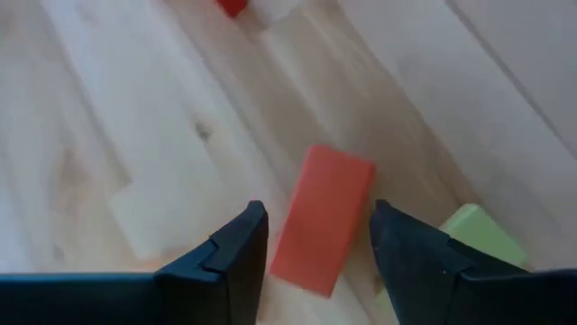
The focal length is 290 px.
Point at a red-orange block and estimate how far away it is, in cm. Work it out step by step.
Location: (322, 219)
Edges: (302, 288), (345, 152)
Size in pixels = sqrt((345 - 302)**2 + (288 - 152)**2) = 143 px
True size ~ 6.0 cm
Distance from the camera = focal length * true size / size in pixels = 290 * 6.0 / 143 = 12.2 cm
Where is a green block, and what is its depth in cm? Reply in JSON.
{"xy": [477, 239], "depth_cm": 12.5}
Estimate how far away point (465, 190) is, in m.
0.14
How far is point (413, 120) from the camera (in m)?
0.15
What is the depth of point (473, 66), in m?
0.14
